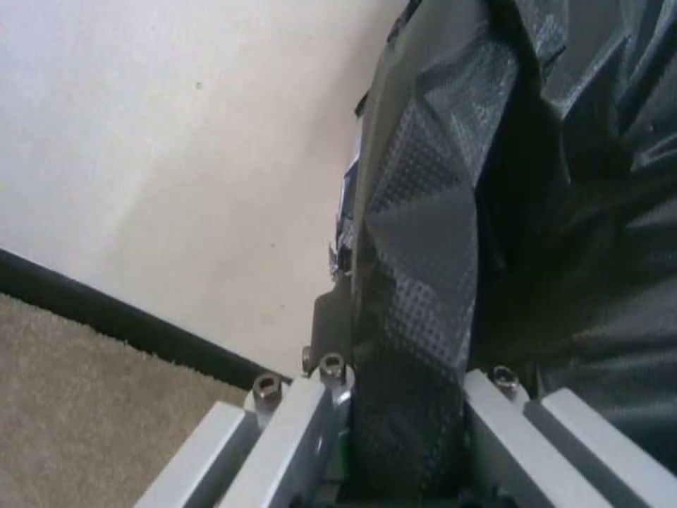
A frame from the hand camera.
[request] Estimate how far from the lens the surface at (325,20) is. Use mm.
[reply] Around 296 millimetres.
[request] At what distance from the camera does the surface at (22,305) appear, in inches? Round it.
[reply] Depth: 17 inches.
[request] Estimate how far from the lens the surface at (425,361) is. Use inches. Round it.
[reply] Its depth is about 4 inches.
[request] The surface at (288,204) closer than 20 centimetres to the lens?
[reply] No
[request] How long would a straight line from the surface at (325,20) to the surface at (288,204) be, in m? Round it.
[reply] Around 0.16 metres.
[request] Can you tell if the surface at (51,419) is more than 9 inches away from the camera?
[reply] Yes
